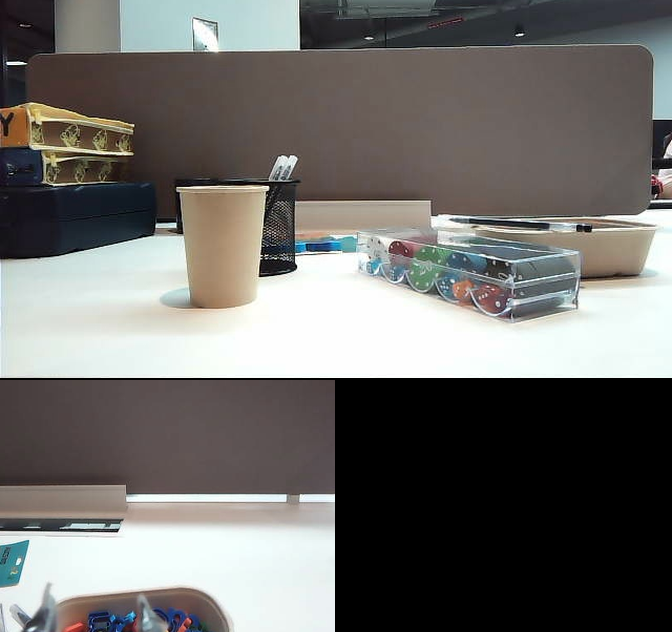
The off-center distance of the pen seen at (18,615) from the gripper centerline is 10.8 centimetres left.
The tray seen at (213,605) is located 33.0 centimetres from the end effector's fingertips.
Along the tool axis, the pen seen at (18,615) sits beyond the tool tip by 18.1 centimetres.
